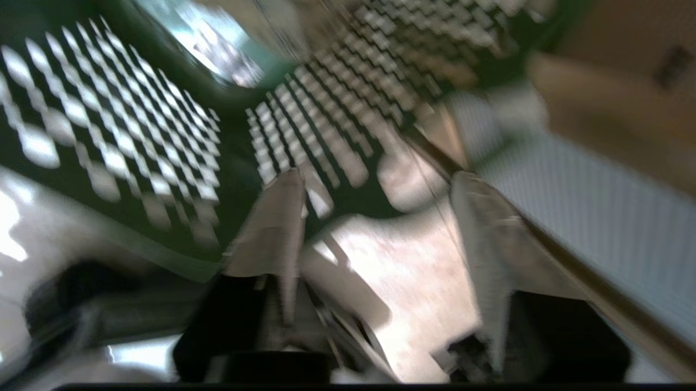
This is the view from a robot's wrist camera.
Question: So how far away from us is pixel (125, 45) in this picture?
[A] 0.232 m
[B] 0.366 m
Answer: [B]

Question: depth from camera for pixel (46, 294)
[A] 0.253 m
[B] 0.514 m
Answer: [B]

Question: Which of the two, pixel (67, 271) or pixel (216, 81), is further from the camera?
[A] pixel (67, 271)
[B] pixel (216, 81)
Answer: [A]

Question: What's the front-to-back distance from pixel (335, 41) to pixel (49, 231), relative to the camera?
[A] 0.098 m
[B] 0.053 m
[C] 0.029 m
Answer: [A]

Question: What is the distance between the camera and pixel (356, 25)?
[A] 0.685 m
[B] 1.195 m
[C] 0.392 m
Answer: [C]

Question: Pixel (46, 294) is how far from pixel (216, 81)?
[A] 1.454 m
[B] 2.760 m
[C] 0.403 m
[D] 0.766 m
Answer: [C]

